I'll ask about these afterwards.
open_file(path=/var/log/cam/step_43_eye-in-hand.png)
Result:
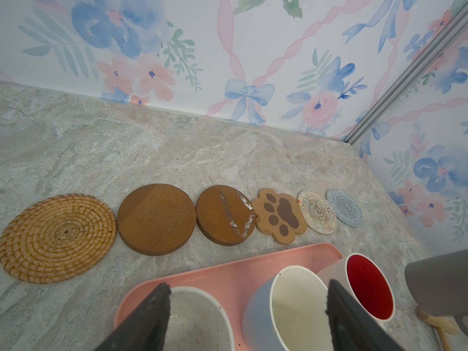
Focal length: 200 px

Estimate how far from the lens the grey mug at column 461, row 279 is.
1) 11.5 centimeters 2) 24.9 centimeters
2
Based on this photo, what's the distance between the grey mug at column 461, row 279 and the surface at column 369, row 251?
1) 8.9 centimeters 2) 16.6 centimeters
2
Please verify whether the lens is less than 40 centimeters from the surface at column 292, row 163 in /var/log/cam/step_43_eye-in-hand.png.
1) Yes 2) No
2
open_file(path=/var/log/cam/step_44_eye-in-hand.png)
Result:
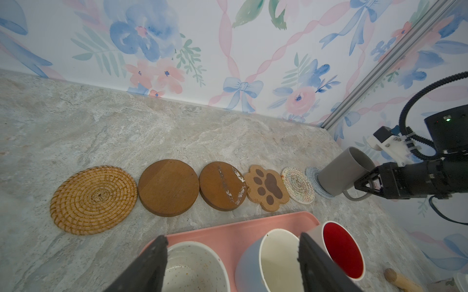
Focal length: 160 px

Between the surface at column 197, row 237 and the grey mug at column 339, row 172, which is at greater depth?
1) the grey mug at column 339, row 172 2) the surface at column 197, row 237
1
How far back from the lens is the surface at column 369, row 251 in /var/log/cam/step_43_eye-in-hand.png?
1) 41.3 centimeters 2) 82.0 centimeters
1
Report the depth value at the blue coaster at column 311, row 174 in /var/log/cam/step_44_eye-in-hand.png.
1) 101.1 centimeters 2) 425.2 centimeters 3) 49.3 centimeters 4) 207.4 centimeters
3
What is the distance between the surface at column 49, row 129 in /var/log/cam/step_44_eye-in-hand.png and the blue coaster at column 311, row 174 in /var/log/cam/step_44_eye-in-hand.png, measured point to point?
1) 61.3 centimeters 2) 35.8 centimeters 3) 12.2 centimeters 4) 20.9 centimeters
1
